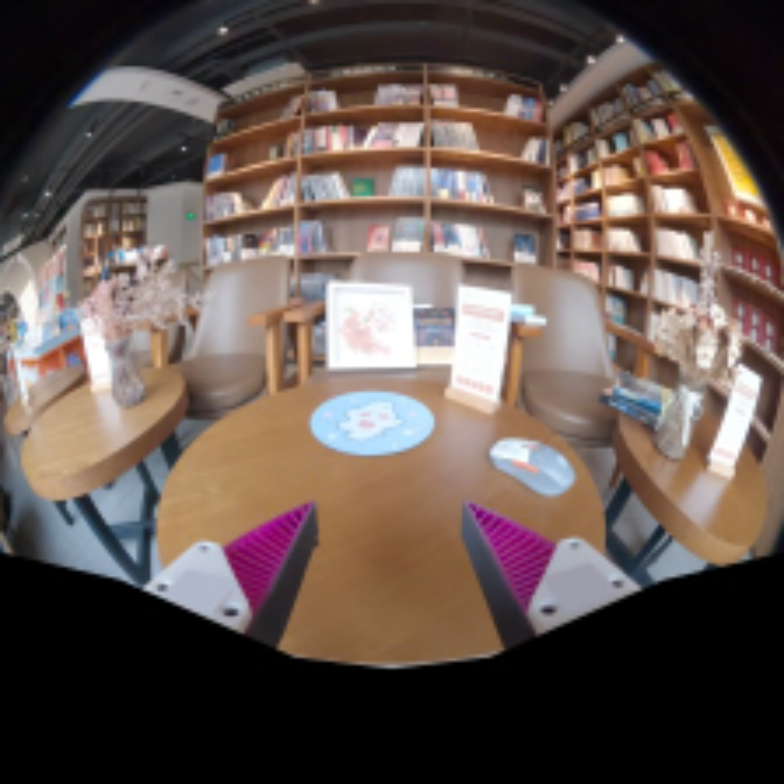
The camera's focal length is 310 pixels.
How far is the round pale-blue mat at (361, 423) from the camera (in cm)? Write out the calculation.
Physical size ≈ 20.0 cm
Edges: (309, 423), (432, 423)
Apparent size = 432 - 309 = 123 px
Distance from the camera = focal length · physical size / apparent size = 310 · 20.0 / 123 = 50.4 cm
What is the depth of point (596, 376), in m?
1.027
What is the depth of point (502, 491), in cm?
34.9
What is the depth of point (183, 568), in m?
0.071
